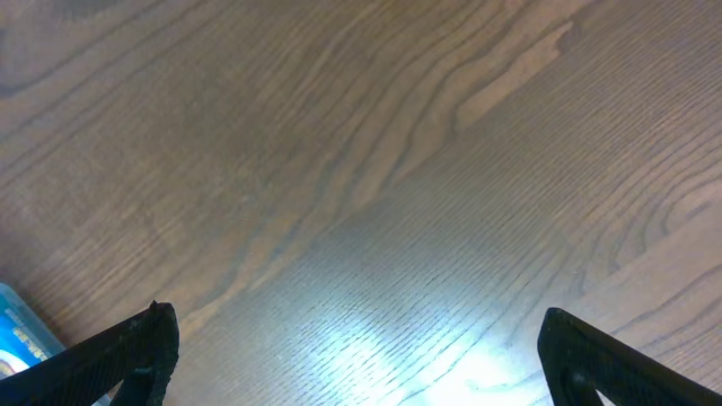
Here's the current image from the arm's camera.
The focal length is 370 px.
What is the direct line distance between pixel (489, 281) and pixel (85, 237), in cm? 34.8 centimetres
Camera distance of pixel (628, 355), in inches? 2.7 inches
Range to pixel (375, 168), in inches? 11.9 inches
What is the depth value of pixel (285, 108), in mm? 296 millimetres
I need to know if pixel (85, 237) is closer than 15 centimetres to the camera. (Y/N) N
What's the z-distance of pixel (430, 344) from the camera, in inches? 12.7 inches
